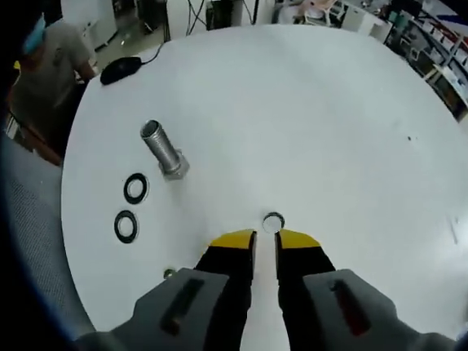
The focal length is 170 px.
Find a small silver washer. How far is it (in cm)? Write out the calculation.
Location: (271, 222)
Endpoints: (264, 231), (281, 214)
Size in pixels = √((281 - 264)² + (231 - 214)²) = 24 px
Actual size ≈ 2.2 cm
Distance from the camera = focal length · actual size / size in pixels = 170 · 2.2 / 24 = 15.6 cm
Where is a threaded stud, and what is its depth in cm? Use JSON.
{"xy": [163, 149], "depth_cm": 12.8}
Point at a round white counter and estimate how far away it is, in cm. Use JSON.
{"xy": [328, 105], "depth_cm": 24.1}
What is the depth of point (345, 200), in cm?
16.6
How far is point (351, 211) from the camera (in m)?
0.160
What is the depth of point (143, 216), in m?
0.137
